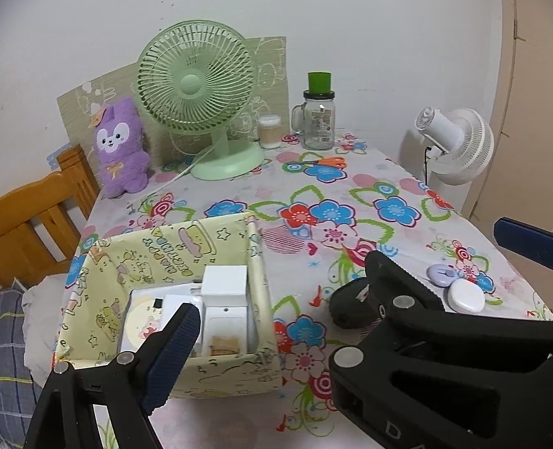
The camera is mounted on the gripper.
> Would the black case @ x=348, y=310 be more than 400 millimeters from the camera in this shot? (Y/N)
N
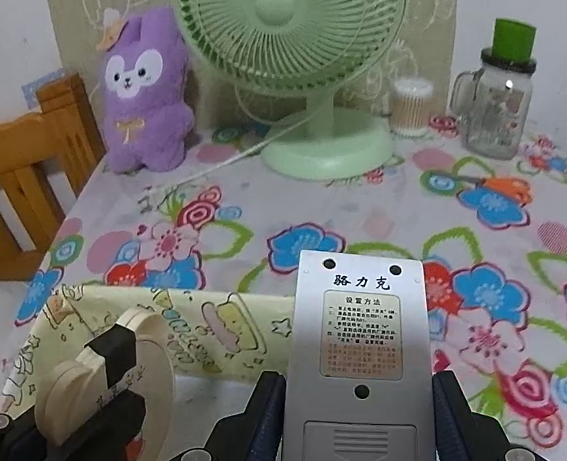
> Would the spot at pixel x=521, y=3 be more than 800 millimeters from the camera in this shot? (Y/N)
N
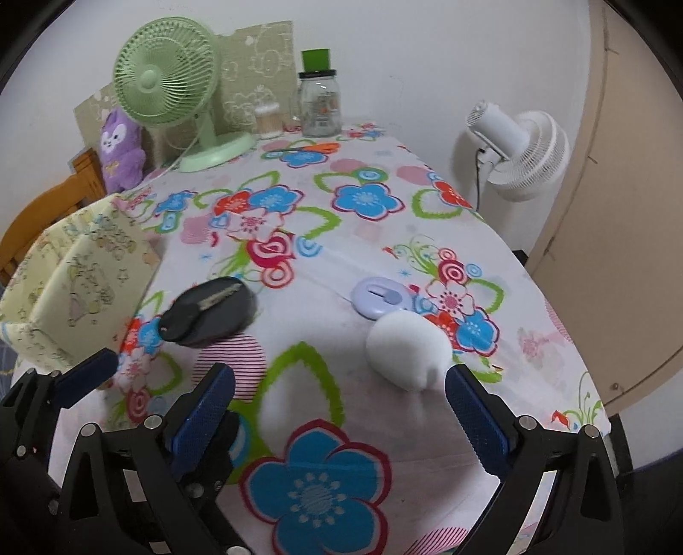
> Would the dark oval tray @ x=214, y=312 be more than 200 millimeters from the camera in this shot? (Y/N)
N
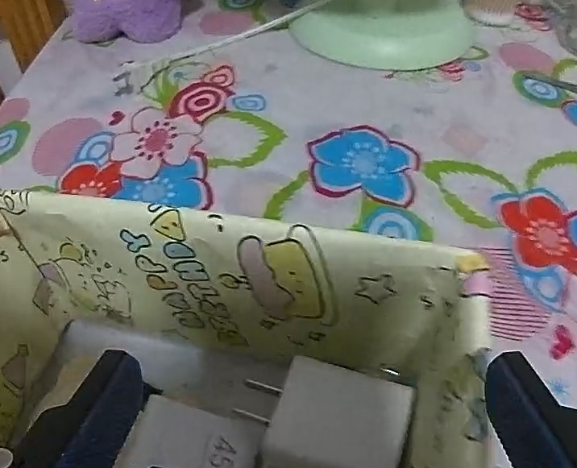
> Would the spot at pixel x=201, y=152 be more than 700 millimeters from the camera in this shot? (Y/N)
N
